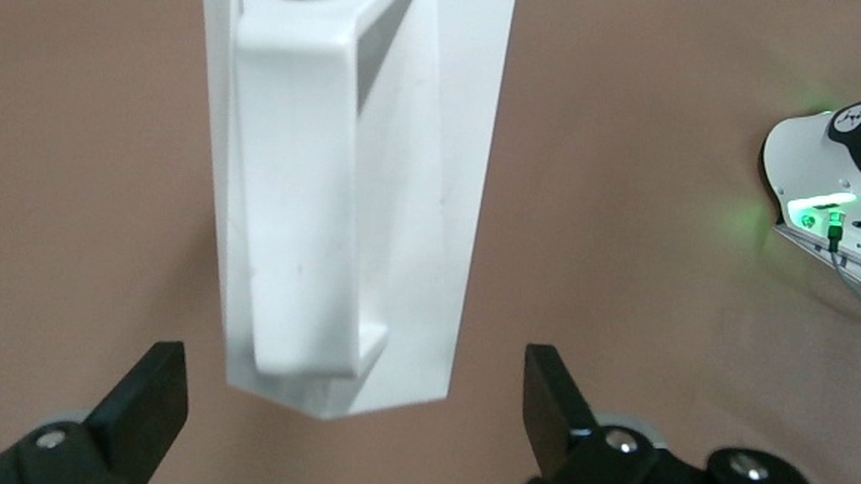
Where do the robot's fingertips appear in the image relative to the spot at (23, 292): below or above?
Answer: below
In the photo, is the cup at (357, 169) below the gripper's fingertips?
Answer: no
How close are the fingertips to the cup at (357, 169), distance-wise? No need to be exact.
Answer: approx. 6 cm
